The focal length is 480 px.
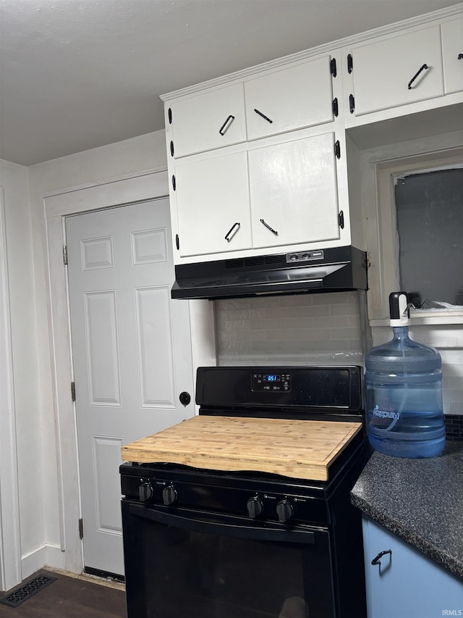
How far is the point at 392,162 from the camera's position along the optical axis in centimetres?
198

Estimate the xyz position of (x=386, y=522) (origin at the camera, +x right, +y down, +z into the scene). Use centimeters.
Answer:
(41, 56, 126)

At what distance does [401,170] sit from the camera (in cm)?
199

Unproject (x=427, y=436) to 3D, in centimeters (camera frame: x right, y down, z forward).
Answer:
(68, 44, 167)

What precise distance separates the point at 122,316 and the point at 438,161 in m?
1.70

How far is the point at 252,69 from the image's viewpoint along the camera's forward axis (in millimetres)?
1826

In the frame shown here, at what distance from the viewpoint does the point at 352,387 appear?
1.84 metres

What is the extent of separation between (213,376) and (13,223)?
154 cm

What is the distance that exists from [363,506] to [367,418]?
1.88 ft

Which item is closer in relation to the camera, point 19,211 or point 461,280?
point 461,280

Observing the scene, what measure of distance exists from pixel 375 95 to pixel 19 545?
278cm

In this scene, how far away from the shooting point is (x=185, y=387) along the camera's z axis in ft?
7.97

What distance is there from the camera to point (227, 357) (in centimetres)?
230

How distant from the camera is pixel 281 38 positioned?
5.43 feet

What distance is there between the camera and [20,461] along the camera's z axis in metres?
2.70

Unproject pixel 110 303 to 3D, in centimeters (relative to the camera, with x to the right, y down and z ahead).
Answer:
(-67, -3, 265)

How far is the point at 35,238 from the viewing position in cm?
284

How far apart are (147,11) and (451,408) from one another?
173 centimetres

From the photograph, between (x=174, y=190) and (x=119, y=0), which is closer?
(x=119, y=0)

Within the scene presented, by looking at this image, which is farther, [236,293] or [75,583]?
[75,583]

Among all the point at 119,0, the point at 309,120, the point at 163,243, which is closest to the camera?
the point at 119,0

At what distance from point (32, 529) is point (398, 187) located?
8.66ft

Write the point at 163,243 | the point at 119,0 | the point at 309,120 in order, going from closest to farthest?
1. the point at 119,0
2. the point at 309,120
3. the point at 163,243
